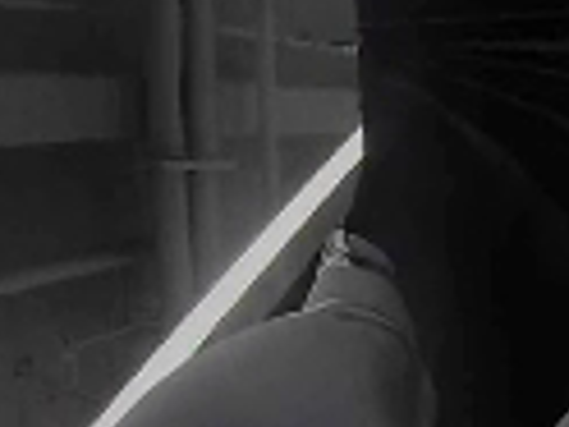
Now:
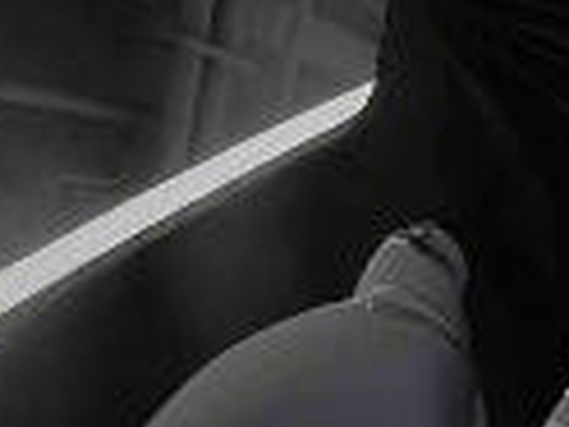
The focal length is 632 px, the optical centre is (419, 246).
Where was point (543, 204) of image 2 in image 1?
[567, 225]
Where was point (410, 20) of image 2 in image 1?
[384, 80]
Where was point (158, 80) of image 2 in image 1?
[146, 212]
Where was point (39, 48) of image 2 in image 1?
[23, 230]
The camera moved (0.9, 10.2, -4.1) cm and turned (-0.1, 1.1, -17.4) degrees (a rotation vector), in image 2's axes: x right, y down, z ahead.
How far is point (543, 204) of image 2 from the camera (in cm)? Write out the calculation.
Same point in image 1: (567, 225)
Lens distortion: too large to triangulate
Depth ≈ 108.3 cm
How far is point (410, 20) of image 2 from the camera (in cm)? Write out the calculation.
Same point in image 1: (384, 80)
Lens distortion: too large to triangulate
Depth ≈ 135.8 cm
